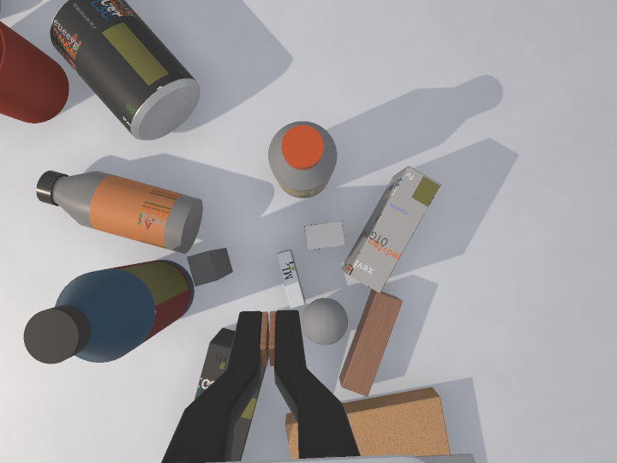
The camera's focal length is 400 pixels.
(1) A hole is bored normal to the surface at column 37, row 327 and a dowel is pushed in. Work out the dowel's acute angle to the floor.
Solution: 90 deg
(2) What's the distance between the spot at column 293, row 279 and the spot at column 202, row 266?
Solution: 8.5cm
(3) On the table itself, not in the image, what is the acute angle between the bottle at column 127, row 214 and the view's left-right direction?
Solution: 15 deg
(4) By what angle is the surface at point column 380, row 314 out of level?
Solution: 0 deg
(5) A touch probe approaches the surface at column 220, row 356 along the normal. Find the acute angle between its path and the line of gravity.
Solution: 0 deg
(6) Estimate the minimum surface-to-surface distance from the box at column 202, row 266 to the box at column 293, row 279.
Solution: 4.7cm
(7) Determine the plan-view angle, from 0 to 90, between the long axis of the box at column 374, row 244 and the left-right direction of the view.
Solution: 60 deg
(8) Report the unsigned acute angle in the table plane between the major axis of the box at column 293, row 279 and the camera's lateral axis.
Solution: 75 deg
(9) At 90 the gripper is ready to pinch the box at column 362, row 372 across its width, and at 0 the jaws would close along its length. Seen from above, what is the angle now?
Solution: 68 deg
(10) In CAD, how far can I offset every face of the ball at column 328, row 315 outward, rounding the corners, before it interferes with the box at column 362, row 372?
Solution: 1.3cm
